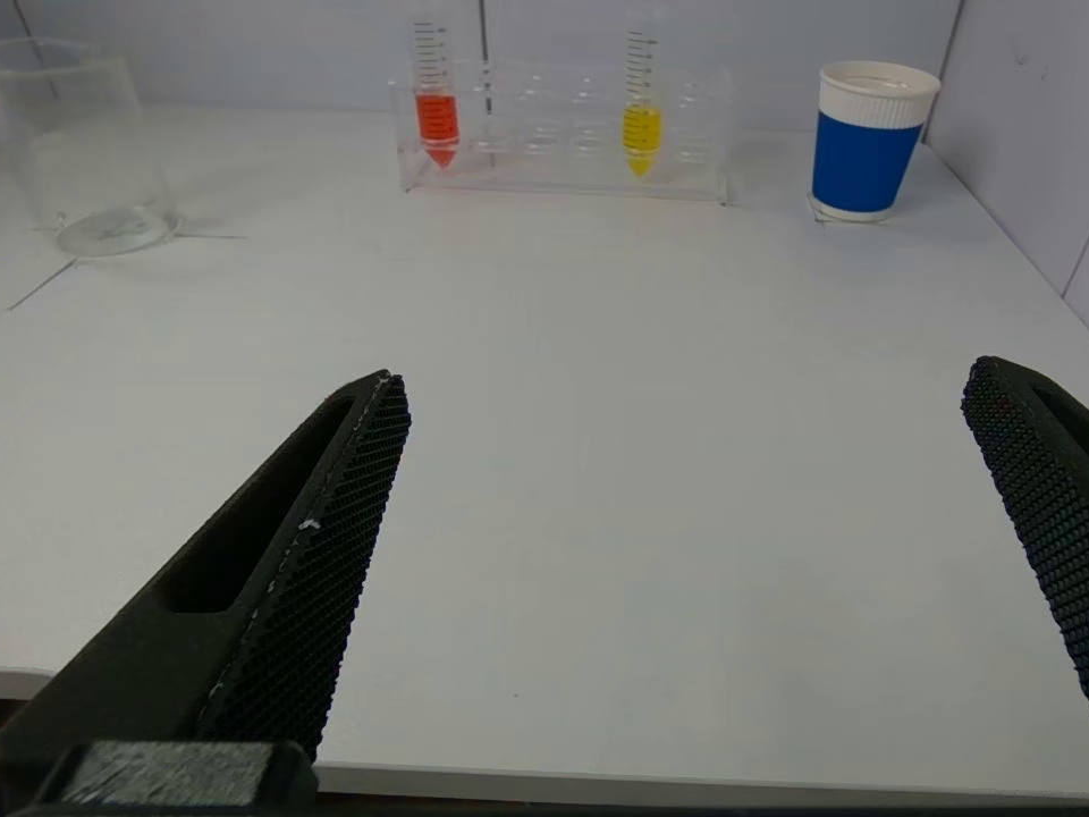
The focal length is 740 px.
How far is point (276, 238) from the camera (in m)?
0.47
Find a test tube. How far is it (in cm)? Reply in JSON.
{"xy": [435, 94], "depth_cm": 51.4}
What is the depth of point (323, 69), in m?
0.65
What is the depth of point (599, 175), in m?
0.54
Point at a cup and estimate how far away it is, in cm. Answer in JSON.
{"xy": [878, 94], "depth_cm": 45.4}
